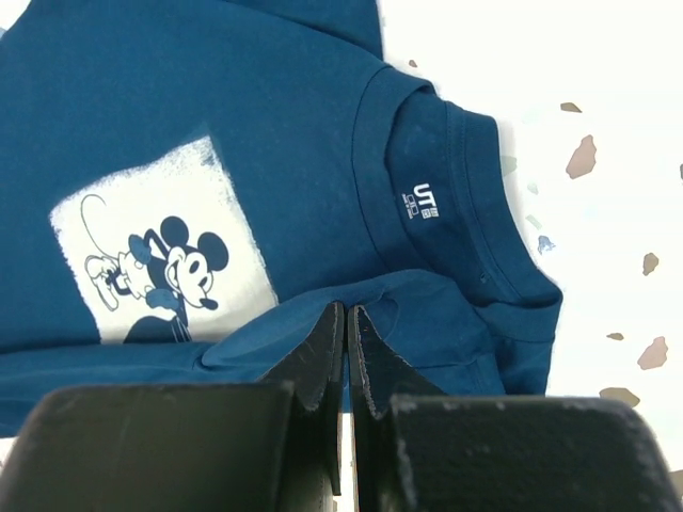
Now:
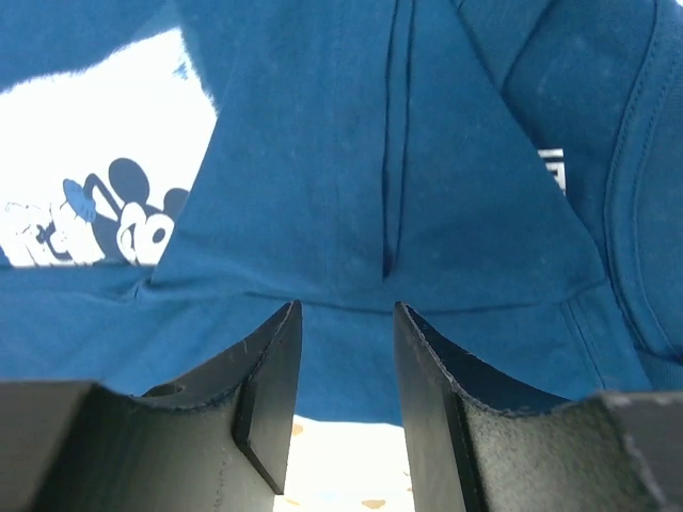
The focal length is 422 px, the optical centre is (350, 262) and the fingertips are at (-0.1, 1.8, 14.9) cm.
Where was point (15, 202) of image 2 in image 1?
[94, 254]
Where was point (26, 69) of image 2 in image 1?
[110, 168]
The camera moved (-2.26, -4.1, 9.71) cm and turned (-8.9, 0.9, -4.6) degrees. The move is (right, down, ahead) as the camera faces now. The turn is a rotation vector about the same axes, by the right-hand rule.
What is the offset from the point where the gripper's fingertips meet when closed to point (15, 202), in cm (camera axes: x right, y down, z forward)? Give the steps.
Same point in image 1: (94, 254)
Lens distortion: small
Without the rotation = (94, 254) rotated by (8.9, -0.9, 4.6) degrees = (84, 166)
Shift in x = 84 − 15 = 69 px
Pixels from centre = 84 − 350 = -266 px
Depth = (focal length × move right − pixels from centre × move ahead) ÷ shift = (422 × (-2.26) − (-266) × 9.71) ÷ 69 = (-953.72 − (-2582.86)) ÷ 69 = 1629.14 ÷ 69 = 23.6 cm
Right of the camera ≈ -19.0 cm
Down from the camera ≈ -3.4 cm
Offset = (right, down, depth) − fingertips = (-19.0, -3.4, 23.6) − (-0.1, 1.8, 14.9) = (-18.9, -5.2, 8.7) cm
Is that point where the fingertips would close? no
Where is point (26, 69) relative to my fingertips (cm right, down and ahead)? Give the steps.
Same point in image 1: (110, 168)
Lens distortion: small
Without the rotation = (110, 168) rotated by (8.9, -0.9, 4.6) degrees = (100, 74)
Shift in x = 100 − 26 = 74 px
Pixels from centre = 100 − 350 = -250 px
Depth = (focal length × move right − pixels from centre × move ahead) ÷ shift = (422 × (-2.26) − (-250) × 9.71) ÷ 74 = (-953.72 − (-2427.5)) ÷ 74 = 1473.78 ÷ 74 = 19.9 cm
Right of the camera ≈ -15.5 cm
Down from the camera ≈ -9.3 cm
Offset = (right, down, depth) − fingertips = (-15.5, -9.3, 19.9) − (-0.1, 1.8, 14.9) = (-15.4, -11.1, 5.0) cm
Is that point where the fingertips would close? no
